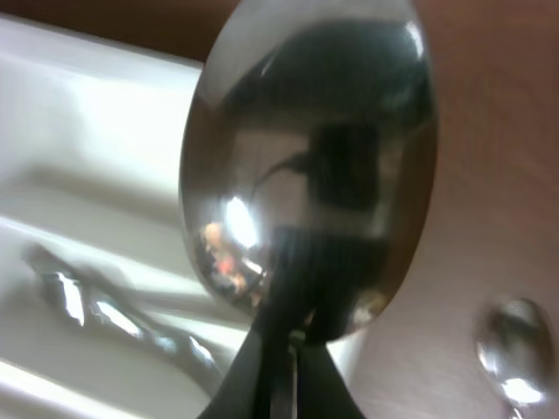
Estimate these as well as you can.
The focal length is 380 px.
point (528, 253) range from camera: 22.9 centimeters
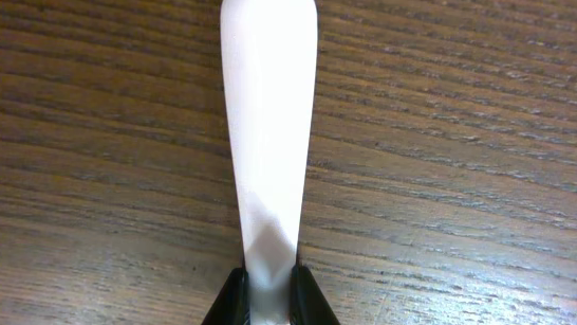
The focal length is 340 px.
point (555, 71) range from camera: 8.9 centimeters
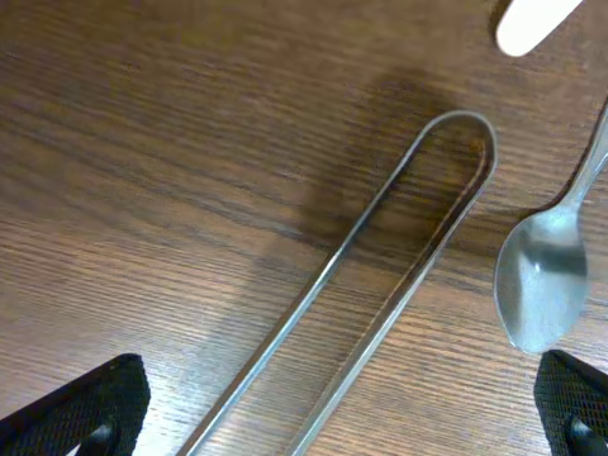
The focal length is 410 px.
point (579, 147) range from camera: 11.1 centimeters
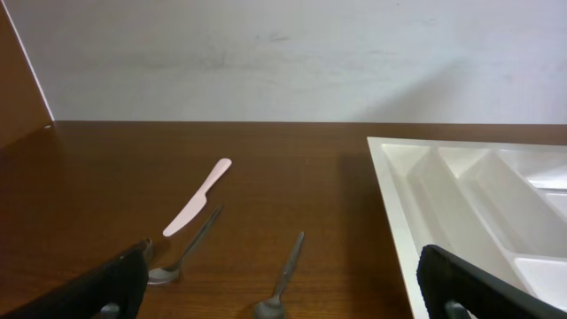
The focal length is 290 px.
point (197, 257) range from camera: 30.7 centimeters
